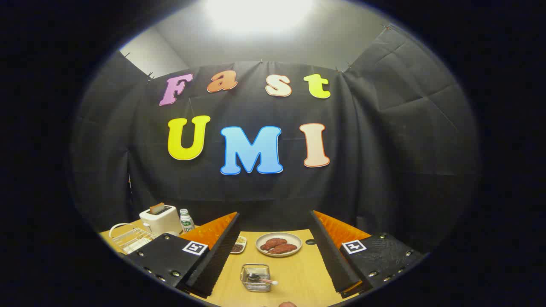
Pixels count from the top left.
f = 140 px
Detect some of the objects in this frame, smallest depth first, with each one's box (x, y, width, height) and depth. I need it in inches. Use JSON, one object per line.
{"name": "white bottle", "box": [180, 209, 15, 24], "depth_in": 17.0}
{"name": "brown meat piece", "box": [268, 243, 29, 11], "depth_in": 17.8}
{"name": "brown meat piece", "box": [260, 238, 27, 13], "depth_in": 19.5}
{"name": "white plate", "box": [256, 232, 46, 25], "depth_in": 21.4}
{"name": "yellow letter", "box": [168, 116, 42, 44], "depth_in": 26.9}
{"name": "purple letter", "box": [159, 73, 34, 33], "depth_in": 27.2}
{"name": "blue letter", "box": [220, 126, 63, 49], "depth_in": 29.6}
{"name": "yellow letter", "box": [299, 123, 31, 45], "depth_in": 30.7}
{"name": "yellow letter", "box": [265, 74, 27, 23], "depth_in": 31.0}
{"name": "yellow letter", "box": [303, 74, 27, 24], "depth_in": 32.4}

